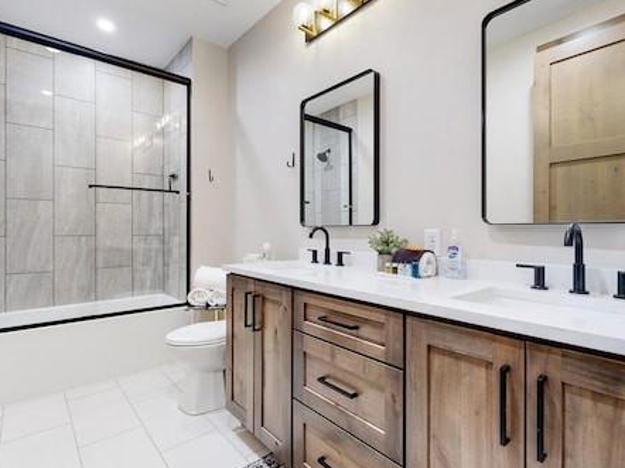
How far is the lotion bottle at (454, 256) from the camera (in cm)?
143.5
